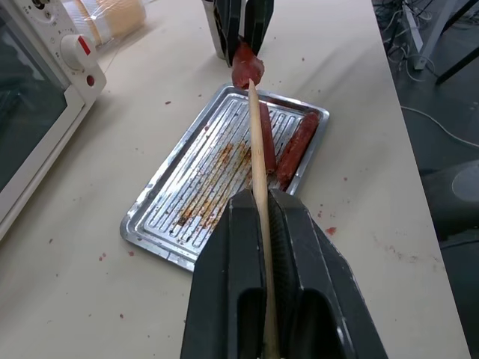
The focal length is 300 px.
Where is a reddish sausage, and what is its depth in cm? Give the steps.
Position in the image: (248, 66)
Opposite edges: (232, 64), (263, 66)
Span in pixels = sqrt((263 - 232)**2 + (66 - 64)**2) = 31 px
Real span ~ 2.0 cm
Depth = focal length * real span / span in pixels = 300 * 2.0 / 31 = 19.4 cm
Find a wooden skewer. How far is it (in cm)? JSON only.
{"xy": [260, 185], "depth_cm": 10.0}
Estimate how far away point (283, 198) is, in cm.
8.4
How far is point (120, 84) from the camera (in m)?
0.409
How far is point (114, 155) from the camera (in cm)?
33.4
